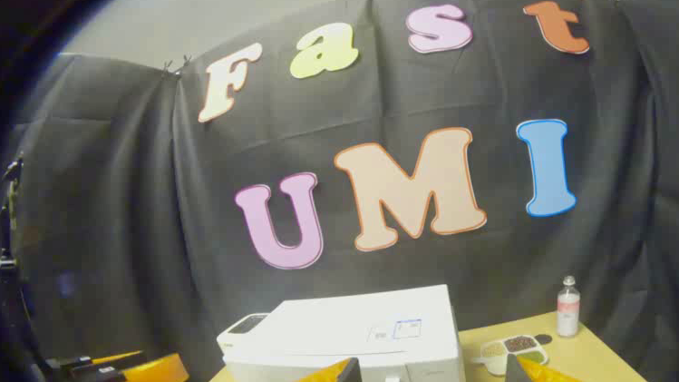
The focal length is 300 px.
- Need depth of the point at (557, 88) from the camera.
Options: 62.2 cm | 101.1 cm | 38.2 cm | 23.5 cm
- 62.2 cm
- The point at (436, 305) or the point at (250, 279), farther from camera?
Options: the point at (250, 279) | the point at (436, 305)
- the point at (250, 279)
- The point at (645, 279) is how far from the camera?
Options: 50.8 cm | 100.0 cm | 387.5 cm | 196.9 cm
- 50.8 cm
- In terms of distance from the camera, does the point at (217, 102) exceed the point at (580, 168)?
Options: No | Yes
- Yes
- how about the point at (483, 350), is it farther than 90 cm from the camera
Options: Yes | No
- No
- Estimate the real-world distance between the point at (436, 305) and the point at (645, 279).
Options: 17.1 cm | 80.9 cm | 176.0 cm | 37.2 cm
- 80.9 cm
